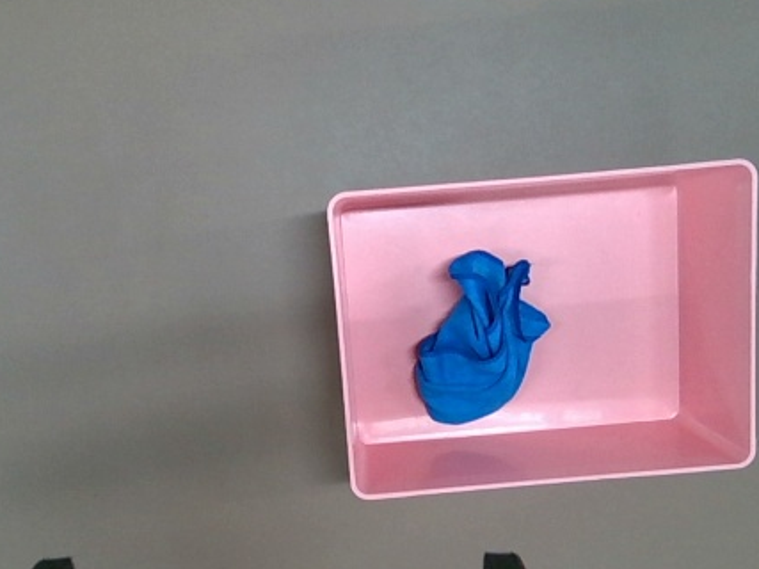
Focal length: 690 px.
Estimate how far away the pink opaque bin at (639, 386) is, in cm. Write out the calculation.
Real span ≈ 25.5 cm
Edge pixels: (541, 178), (566, 481)
Span in the image = √((566 - 541)² + (481 - 178)²) = 304 px
Distance from the camera = focal length · real span / span in the image = 690 · 25.5 / 304 = 57.9 cm
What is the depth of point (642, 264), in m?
0.613
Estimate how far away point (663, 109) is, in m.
0.594
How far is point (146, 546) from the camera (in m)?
0.658
